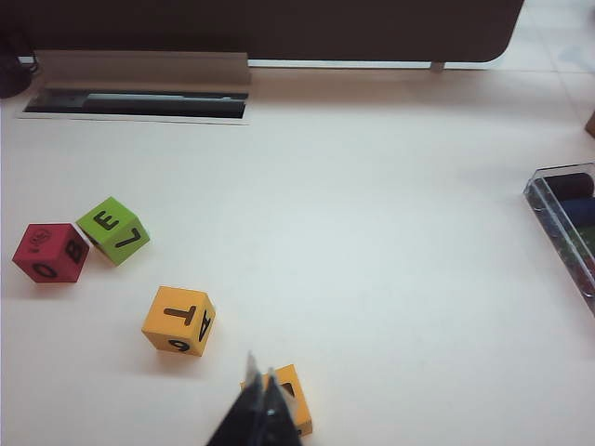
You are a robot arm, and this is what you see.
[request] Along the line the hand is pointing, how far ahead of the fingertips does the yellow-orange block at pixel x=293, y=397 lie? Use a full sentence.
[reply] Measured along the approach axis, the fingertips are short of the yellow-orange block at pixel x=293, y=397 by 17.3 cm.
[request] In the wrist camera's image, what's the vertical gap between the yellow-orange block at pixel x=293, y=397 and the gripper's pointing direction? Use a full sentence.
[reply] In the tool frame, the up-or-down offset from the tool line to the yellow-orange block at pixel x=293, y=397 is 24.2 cm down.
